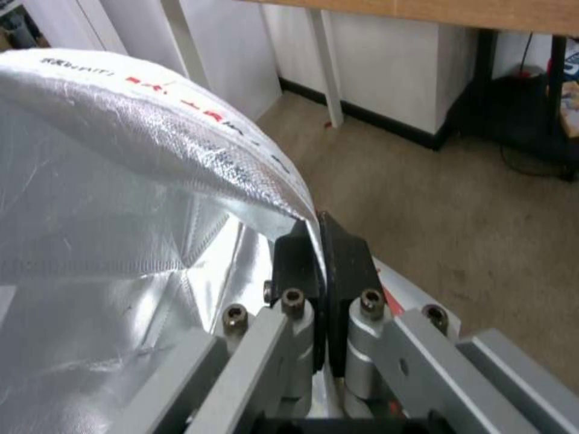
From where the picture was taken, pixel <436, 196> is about 978 millimeters away.
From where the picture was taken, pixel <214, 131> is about 125 millimeters away.
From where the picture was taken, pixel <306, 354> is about 94 millimeters away.
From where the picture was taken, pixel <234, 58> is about 1402 millimeters away.
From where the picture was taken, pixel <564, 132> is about 865 millimeters away.
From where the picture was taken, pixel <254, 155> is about 126 millimeters away.
